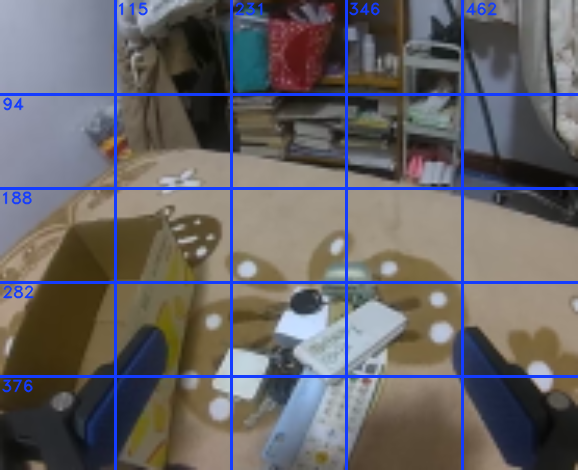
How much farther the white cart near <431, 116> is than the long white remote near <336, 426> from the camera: 73.2 centimeters.
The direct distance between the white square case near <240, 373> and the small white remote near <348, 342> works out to 10.7 centimeters.
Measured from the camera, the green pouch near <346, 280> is 33.4 centimeters away.
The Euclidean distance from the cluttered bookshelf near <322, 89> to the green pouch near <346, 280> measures 98.8 centimeters.
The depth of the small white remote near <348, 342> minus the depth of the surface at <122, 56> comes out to -80.6 centimeters.
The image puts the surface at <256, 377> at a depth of 29.7 centimeters.
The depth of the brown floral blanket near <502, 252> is 38.6 centimeters.
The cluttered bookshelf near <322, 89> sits 113.5 centimeters from the camera.
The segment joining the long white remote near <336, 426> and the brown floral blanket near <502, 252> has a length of 31.5 centimeters.
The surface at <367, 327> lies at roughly 30.9 centimeters from the camera.
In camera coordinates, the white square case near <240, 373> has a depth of 30.2 centimeters.
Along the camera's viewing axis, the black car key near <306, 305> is 33.8 centimeters out.
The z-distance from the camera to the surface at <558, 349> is 26.2 centimeters.
